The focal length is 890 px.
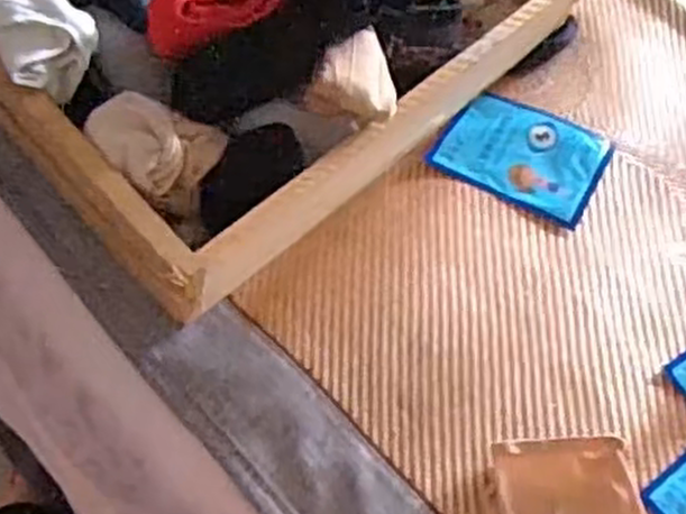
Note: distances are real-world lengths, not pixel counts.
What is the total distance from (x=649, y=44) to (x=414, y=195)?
24.4 centimetres

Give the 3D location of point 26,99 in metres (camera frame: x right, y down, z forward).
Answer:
(-0.185, -0.092, 0.511)

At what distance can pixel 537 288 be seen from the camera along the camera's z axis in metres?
0.564

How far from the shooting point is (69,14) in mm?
515

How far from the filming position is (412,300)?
551 millimetres

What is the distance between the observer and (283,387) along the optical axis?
0.517 meters

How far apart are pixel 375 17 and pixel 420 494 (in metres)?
0.284

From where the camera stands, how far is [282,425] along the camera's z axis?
1.671ft

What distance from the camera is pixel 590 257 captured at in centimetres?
58.0

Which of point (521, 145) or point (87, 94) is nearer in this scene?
point (87, 94)

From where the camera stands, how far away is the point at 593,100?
656 mm

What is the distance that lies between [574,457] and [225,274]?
0.216m

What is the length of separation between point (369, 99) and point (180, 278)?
15.0 cm

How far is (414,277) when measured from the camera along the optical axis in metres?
0.560

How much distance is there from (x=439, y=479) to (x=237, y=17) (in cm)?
28.8

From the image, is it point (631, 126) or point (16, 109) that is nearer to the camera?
point (16, 109)

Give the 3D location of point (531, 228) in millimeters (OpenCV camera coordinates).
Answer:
(122, -19, 585)

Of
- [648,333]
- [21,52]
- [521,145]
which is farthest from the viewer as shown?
[521,145]

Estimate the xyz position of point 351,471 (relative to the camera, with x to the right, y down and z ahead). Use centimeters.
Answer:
(0.4, 11.6, 50.1)

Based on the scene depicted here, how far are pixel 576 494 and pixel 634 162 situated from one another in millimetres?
248

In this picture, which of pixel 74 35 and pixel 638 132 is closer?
pixel 74 35

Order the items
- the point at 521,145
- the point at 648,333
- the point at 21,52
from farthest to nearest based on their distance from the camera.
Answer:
1. the point at 521,145
2. the point at 648,333
3. the point at 21,52

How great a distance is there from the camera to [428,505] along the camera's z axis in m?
0.493
